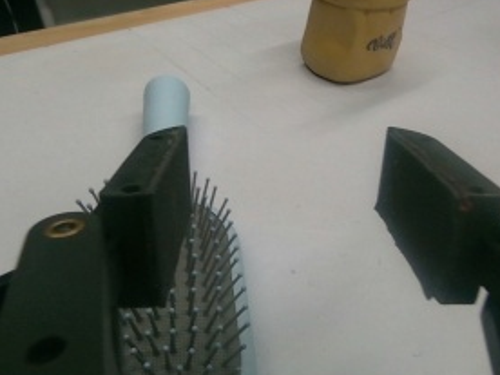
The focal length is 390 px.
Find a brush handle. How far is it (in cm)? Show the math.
Location: (165, 91)
Opposite edges: (144, 105), (187, 105)
Size in pixels = 187 − 144 = 43 px
Actual size ≈ 2.8 cm
Distance from the camera = focal length × actual size / size in pixels = 390 × 2.8 / 43 = 25.4 cm
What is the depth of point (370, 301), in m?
0.18
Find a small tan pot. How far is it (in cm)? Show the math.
Location: (352, 33)
Opposite edges: (310, 11), (400, 31)
Size in pixels = √((400 − 310)² + (31 − 11)²) = 92 px
Actual size ≈ 7.4 cm
Distance from the camera = focal length × actual size / size in pixels = 390 × 7.4 / 92 = 31.4 cm
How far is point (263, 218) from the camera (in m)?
0.21
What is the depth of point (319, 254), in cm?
19.4
